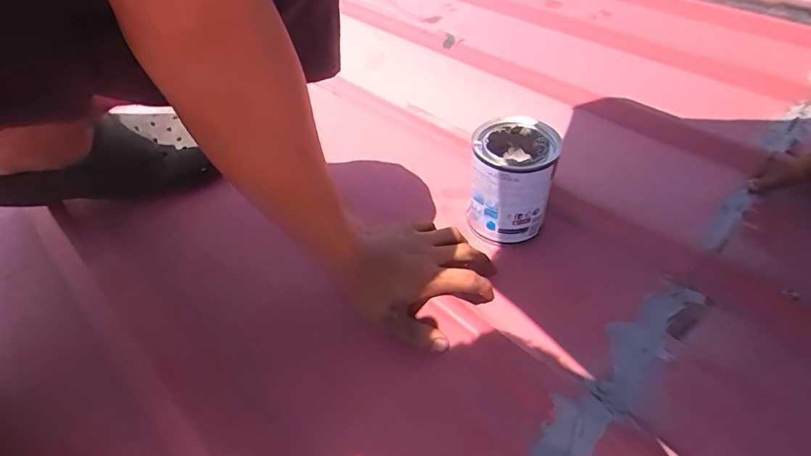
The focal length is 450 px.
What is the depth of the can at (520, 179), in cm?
46.4
